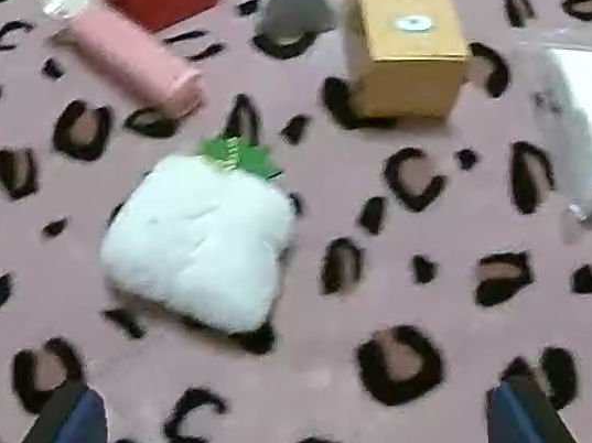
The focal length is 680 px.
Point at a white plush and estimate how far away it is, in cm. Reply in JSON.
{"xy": [200, 234], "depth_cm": 26.5}
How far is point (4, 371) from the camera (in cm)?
26.7
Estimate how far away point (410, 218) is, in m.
0.303
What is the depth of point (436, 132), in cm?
32.3
